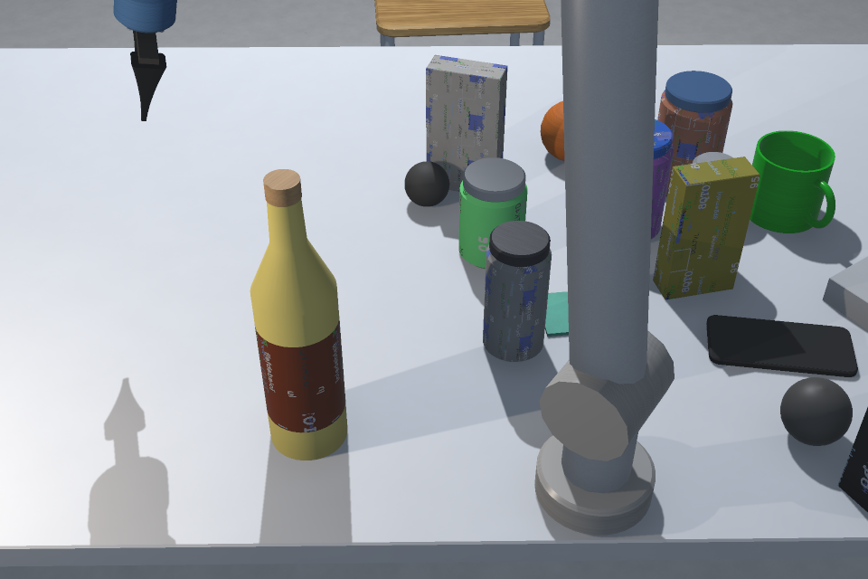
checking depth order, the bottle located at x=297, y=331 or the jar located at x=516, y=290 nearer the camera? the bottle
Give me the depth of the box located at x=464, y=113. around 129.7 cm
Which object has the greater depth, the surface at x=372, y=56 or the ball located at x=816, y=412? the surface at x=372, y=56
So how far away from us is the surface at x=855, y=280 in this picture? around 118.6 cm
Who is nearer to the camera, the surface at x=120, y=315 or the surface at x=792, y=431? the surface at x=792, y=431
